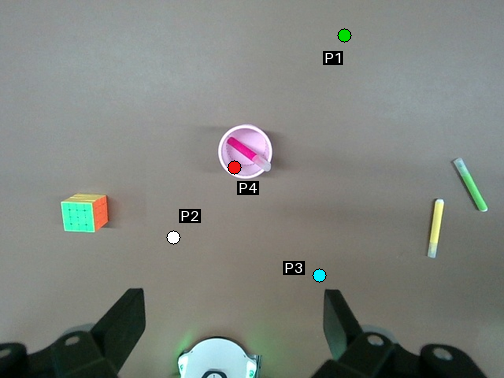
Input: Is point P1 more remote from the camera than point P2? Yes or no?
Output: No.
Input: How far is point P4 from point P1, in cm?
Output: 31.3
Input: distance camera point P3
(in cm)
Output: 68.1
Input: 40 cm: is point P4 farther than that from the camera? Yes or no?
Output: Yes.
